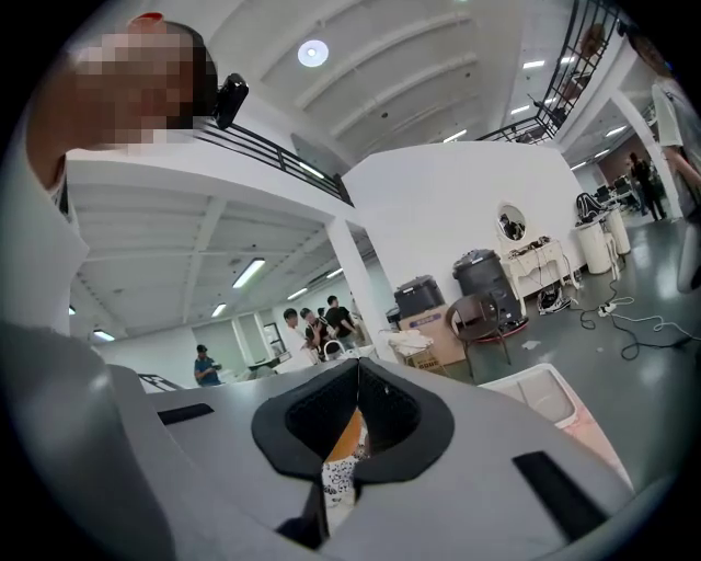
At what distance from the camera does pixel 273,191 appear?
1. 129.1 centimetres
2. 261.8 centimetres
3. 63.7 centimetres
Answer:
1.
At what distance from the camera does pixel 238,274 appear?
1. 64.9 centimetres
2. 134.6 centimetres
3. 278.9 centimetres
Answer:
3.
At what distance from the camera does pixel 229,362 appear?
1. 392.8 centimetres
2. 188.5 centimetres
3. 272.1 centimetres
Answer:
1.
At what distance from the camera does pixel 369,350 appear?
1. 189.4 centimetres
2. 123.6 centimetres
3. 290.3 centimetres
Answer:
1.
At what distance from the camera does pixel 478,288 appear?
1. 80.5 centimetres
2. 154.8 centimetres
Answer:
2.
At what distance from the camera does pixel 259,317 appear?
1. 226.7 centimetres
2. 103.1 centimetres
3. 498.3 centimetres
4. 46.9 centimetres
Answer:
3.
